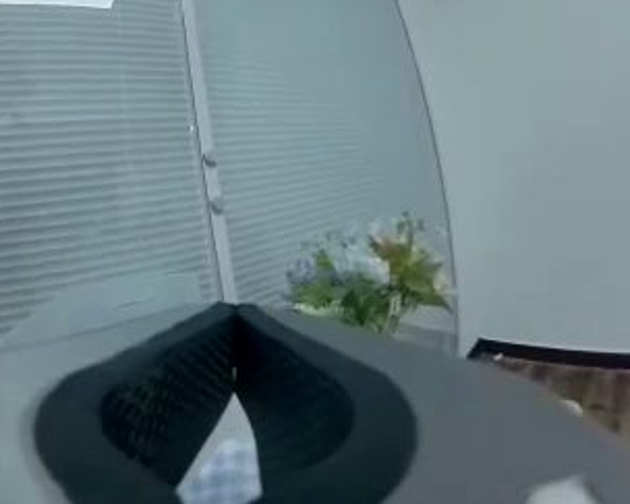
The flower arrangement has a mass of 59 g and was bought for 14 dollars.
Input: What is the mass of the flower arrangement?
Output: The flower arrangement has a mass of 59 g.
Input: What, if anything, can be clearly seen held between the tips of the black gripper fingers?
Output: No object can be clearly seen between the fingertips, which come together.
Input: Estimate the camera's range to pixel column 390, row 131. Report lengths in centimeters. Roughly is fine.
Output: 115cm
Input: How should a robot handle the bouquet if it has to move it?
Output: Gently, without crushing the petals
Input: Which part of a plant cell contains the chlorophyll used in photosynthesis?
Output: The chloroplasts
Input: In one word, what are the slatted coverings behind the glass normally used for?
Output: Privacy
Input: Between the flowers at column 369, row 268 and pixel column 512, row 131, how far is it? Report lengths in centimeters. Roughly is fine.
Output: 128cm
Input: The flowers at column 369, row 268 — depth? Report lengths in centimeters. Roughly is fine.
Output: 42cm
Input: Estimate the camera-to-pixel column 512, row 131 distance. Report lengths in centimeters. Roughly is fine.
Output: 127cm
